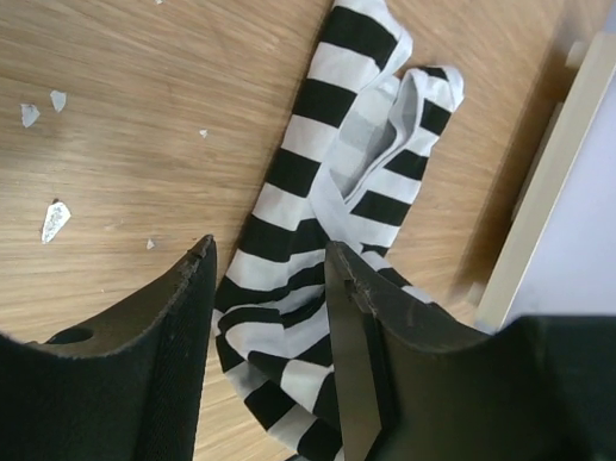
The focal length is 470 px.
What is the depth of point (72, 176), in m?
0.17
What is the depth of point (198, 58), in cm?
19.2
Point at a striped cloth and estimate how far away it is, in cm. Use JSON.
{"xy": [347, 168], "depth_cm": 30.4}
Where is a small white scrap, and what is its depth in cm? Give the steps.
Position in the image: (58, 213)
Edges: (42, 233), (65, 205)
Size in pixels = sqrt((65 - 42)**2 + (233 - 205)**2) = 36 px
Real size ~ 1.3 cm
Distance = focal length * real size / size in pixels = 470 * 1.3 / 36 = 17.0 cm
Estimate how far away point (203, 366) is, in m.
0.12
